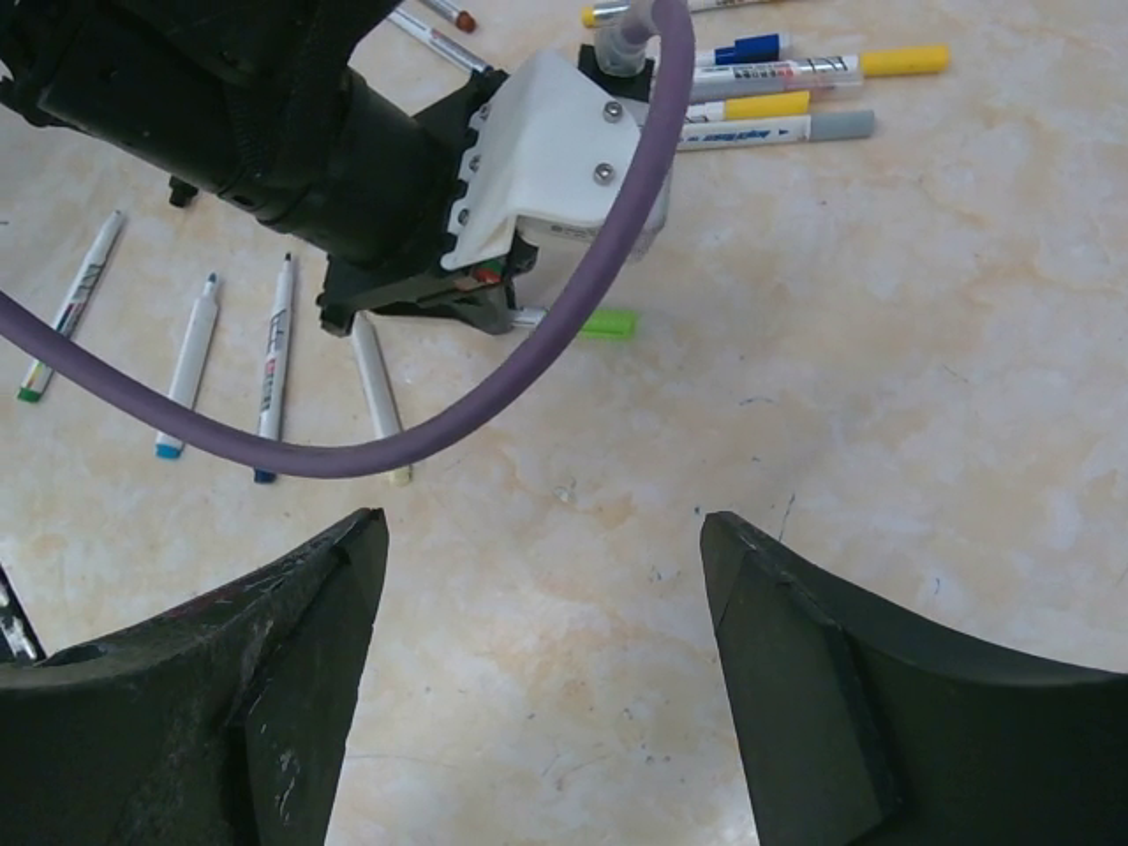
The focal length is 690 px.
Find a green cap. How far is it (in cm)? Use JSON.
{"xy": [612, 325], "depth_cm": 34.4}
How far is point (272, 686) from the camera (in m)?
0.087
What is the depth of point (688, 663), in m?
0.300
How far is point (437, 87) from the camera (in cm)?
41.2
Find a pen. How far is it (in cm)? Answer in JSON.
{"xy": [73, 309], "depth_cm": 42.0}
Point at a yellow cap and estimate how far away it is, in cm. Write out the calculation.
Position in the image: (913, 60)
Endpoints: (861, 64), (948, 58)
Apparent size = sqrt((948 - 861)^2 + (64 - 58)^2) = 87 px
Actual size ≈ 4.1 cm
Depth = focal length * actual size / apparent size = 690 * 4.1 / 87 = 32.5 cm
